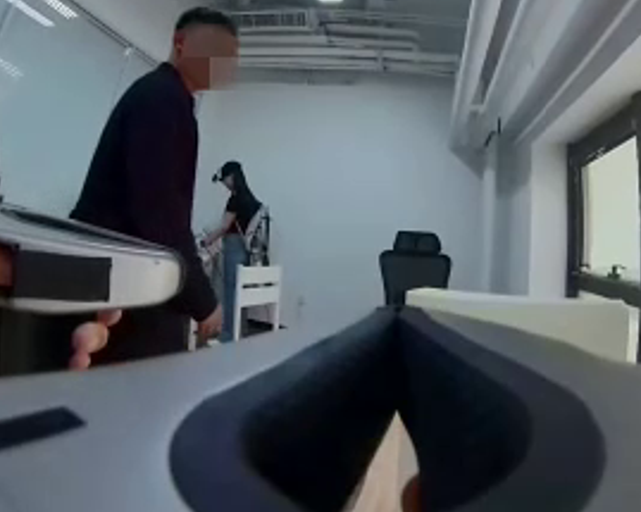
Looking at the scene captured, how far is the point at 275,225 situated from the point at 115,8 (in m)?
2.430

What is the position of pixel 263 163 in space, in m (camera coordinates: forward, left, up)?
(3.733, 0.616, 0.936)

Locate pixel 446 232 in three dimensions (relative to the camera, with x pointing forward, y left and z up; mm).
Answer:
(3270, -1165, 184)

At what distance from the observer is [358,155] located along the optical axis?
11.379 feet

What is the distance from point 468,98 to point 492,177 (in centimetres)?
98.6

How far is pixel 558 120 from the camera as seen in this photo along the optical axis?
1.574 m

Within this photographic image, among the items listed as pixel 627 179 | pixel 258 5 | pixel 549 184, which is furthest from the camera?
pixel 258 5

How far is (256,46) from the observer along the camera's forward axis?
3.255 m

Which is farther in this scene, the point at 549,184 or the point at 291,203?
the point at 291,203

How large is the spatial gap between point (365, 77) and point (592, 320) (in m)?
3.657

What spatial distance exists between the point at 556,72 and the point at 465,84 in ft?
1.747

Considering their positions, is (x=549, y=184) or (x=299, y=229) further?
(x=299, y=229)

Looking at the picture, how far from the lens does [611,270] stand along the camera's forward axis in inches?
63.29

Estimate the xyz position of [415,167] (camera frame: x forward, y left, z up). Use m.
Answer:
(3.318, -0.907, 0.821)

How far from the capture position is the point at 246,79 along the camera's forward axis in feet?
12.477

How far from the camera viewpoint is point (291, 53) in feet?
10.453

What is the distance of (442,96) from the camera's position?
3.205m

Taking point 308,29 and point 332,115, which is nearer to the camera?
point 308,29

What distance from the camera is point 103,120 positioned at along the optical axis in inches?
106.44

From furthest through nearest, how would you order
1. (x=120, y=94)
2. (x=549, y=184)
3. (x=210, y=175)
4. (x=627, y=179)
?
(x=210, y=175)
(x=120, y=94)
(x=549, y=184)
(x=627, y=179)

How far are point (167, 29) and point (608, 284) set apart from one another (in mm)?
4017

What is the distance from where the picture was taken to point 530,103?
1.875m

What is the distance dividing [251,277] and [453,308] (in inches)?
76.92
